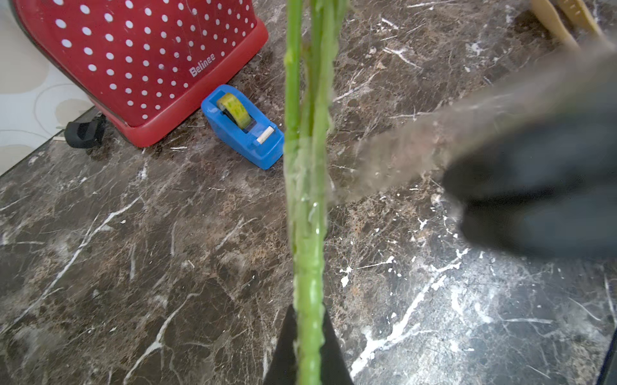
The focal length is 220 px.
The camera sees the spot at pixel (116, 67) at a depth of 24.1 centimetres.
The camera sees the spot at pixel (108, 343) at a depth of 24.0 centimetres.
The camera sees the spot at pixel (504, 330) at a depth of 21.4 centimetres.
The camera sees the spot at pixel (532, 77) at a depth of 31.7 centimetres.
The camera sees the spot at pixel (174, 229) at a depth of 28.1 centimetres.
